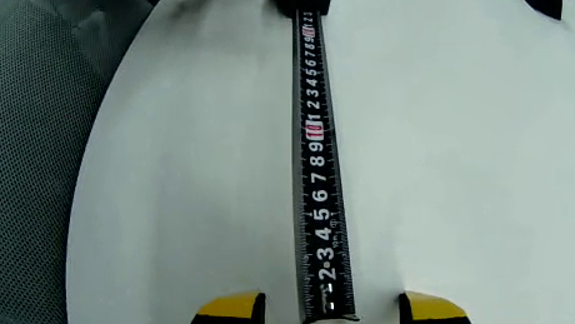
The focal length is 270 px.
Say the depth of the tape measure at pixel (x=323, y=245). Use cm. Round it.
About 12cm.

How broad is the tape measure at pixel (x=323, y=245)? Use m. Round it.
About 0.02m.

